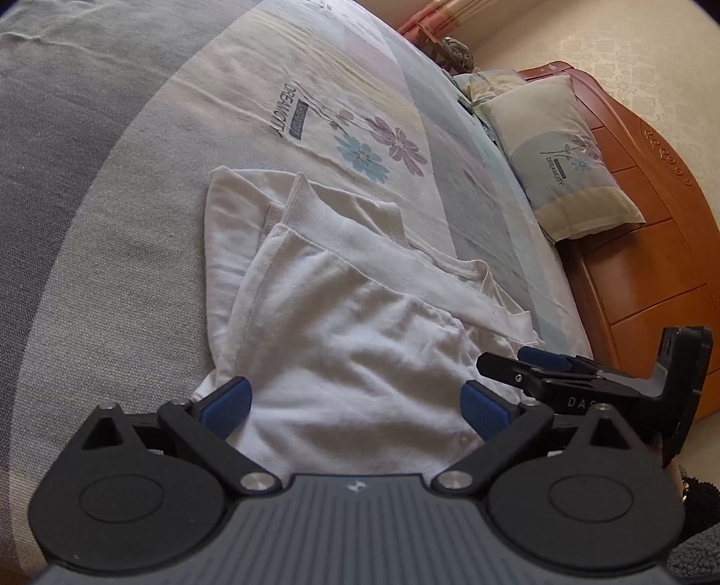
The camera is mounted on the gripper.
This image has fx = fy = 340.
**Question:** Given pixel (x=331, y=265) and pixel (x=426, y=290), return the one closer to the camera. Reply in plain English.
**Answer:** Pixel (x=331, y=265), I think.

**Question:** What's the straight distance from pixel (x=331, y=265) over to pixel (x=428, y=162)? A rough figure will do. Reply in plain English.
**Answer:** I'd say 33 centimetres.

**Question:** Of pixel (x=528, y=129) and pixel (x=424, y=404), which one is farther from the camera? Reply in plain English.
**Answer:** Pixel (x=528, y=129) is further.

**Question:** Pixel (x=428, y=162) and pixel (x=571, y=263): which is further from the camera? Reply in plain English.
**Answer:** The more distant is pixel (x=571, y=263).

